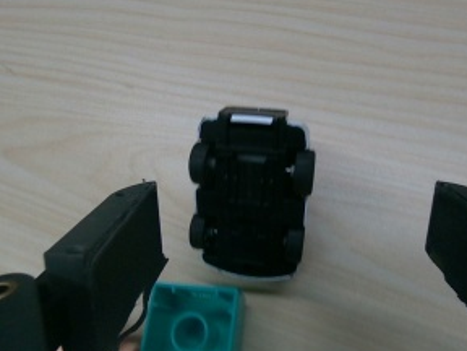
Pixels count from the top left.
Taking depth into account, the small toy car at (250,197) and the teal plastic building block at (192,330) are 52 millimetres apart.
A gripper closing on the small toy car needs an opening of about 41 millimetres.
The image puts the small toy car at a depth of 127 millimetres.
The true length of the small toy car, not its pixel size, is 65 millimetres.
